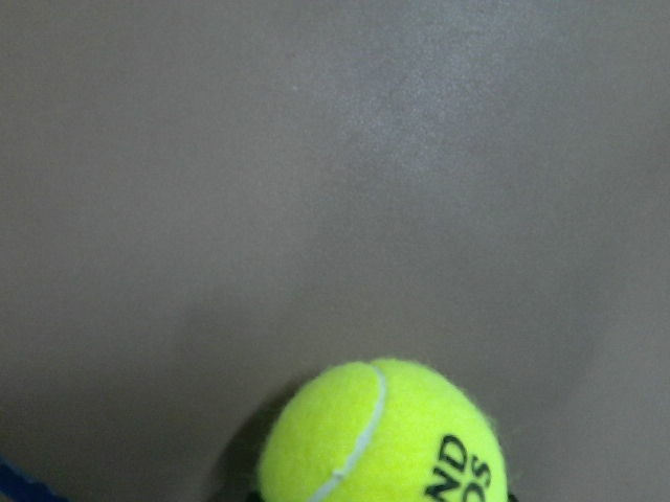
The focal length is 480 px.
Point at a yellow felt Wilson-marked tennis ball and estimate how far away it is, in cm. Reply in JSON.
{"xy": [378, 431], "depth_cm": 11.8}
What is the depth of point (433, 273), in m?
0.177
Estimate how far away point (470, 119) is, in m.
0.180
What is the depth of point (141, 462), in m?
0.161
